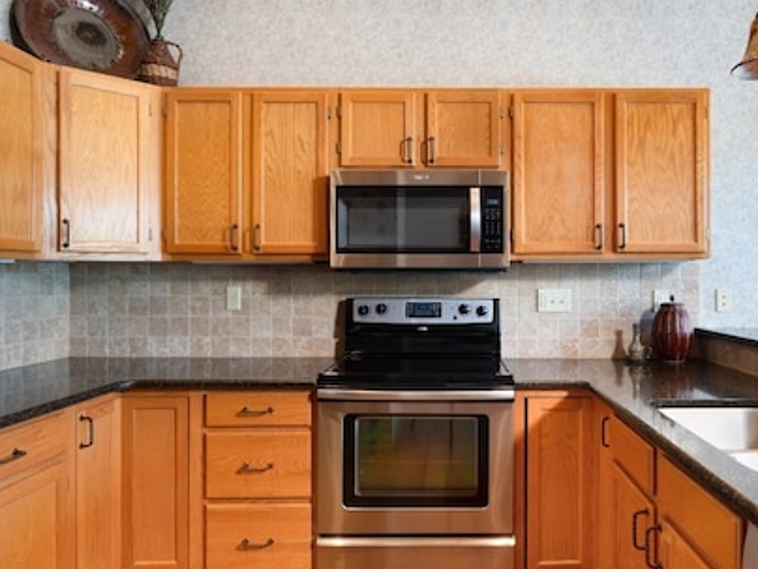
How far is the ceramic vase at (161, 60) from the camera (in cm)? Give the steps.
Edges: (161, 39), (161, 86)
True size ≈ 20.9 cm
Apparent size = 86 - 39 = 47 px
Focal length ≈ 580 px
Depth = focal length * true size / apparent size = 580 * 20.9 / 47 = 257.9 cm
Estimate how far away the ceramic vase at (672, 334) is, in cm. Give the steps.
Edges: (672, 298), (672, 362)
True size ≈ 28.5 cm
Apparent size = 362 - 298 = 64 px
Depth = focal length * true size / apparent size = 580 * 28.5 / 64 = 258.3 cm
